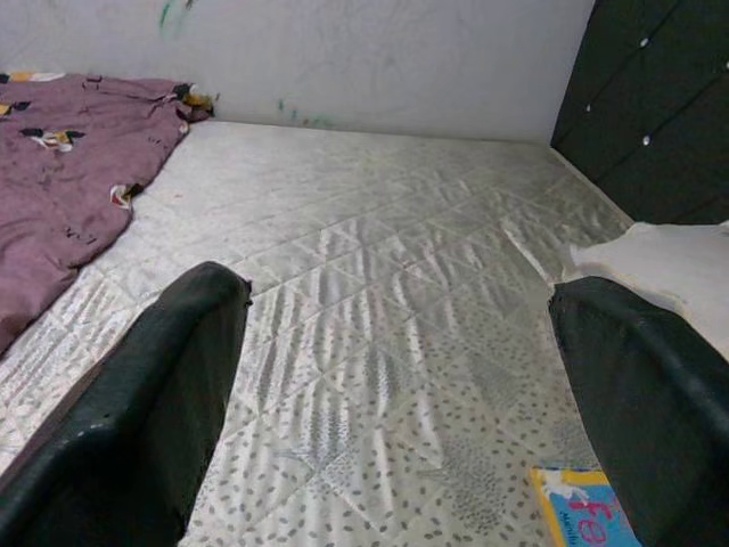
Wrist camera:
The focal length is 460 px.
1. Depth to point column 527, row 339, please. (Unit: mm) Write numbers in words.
Seven hundred six millimetres.
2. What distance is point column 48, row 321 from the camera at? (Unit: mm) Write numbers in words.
Six hundred forty-one millimetres.
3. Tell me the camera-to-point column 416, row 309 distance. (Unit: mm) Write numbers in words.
Seven hundred thirty-four millimetres.
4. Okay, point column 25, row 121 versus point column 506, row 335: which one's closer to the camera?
Point column 506, row 335.
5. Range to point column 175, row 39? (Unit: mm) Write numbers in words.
One thousand two hundred sixty-five millimetres.
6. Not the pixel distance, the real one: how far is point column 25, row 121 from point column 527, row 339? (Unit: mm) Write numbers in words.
One thousand two hundred twenty-two millimetres.
